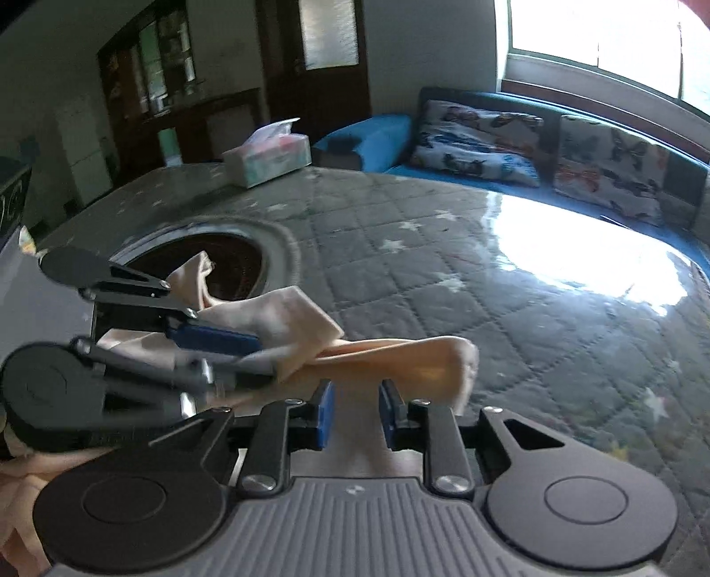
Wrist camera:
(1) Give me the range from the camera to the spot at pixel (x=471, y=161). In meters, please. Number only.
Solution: 1.241
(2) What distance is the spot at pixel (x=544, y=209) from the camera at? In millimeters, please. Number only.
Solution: 357
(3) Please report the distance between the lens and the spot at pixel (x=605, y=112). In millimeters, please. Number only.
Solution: 1242
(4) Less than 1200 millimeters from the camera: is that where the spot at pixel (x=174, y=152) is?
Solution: No
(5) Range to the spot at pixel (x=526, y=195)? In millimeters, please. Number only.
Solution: 1136
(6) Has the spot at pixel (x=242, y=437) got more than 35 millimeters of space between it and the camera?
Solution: Yes
